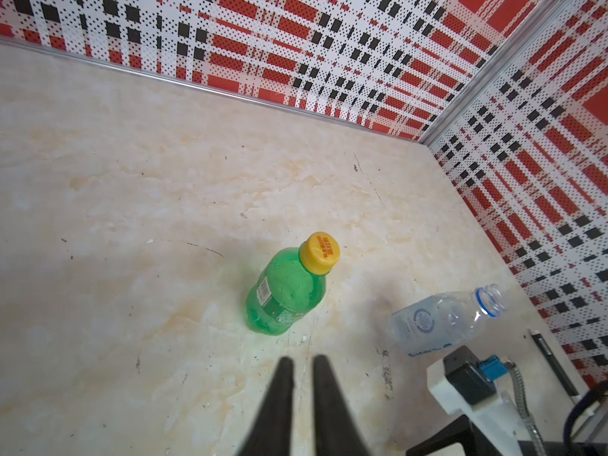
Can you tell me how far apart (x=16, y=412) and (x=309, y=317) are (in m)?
0.274

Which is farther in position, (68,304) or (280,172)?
(280,172)

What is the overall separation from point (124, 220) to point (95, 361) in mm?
146

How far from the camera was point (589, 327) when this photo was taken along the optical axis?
0.568m

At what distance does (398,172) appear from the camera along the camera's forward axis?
67.2 centimetres

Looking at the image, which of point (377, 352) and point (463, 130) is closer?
point (377, 352)

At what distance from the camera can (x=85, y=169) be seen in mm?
320

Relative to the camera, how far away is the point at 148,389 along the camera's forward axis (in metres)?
0.237

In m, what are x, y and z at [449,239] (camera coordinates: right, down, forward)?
(0.342, 0.025, 0.606)

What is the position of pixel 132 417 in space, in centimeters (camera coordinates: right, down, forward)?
(-15.0, 15.5, 22.4)

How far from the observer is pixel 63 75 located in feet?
1.241

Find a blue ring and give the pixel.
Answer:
(490,300)

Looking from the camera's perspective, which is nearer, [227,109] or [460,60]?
[227,109]

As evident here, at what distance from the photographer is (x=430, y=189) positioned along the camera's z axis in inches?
27.44

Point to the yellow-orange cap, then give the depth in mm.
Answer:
(321, 252), 204 mm

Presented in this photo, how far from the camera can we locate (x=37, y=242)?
0.851ft

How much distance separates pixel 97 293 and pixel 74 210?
3.98 inches

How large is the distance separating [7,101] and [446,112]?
0.973 meters

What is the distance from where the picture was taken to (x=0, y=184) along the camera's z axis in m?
0.272
